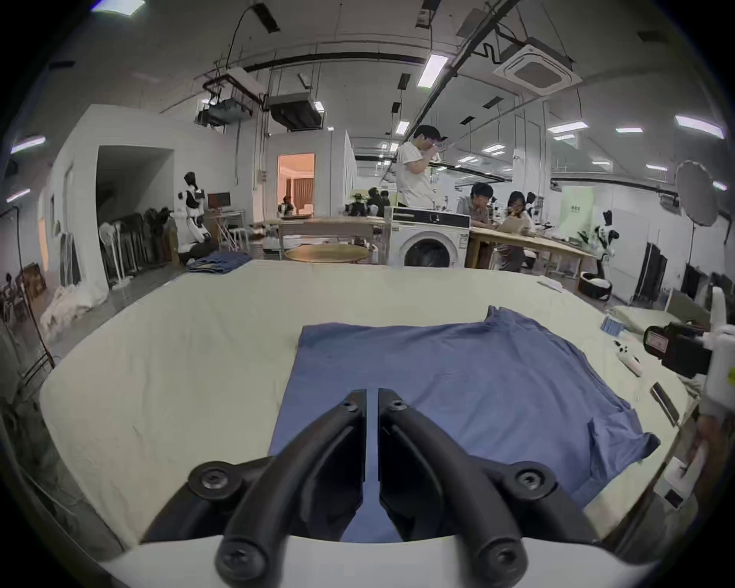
| the point at (433,265) depth (from camera) | 157.7 centimetres |
| distance from camera to the point at (210,350) | 36.5 centimetres |
| the point at (508,342) depth from viewpoint | 42.3 centimetres |
